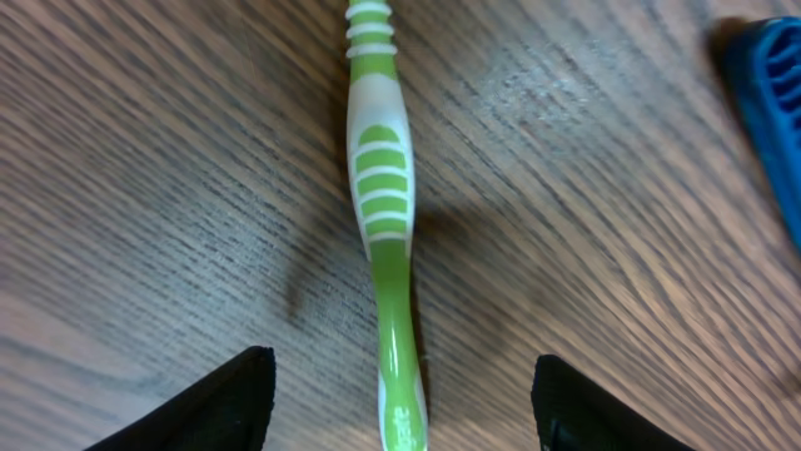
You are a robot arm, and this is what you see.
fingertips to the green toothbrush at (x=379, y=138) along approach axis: 0.7 cm
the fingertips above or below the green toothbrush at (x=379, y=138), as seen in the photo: below
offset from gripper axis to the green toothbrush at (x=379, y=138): left: 0.3 cm and up: 5.3 cm
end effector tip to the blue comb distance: 9.8 cm
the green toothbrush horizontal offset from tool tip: left: 0.3 cm
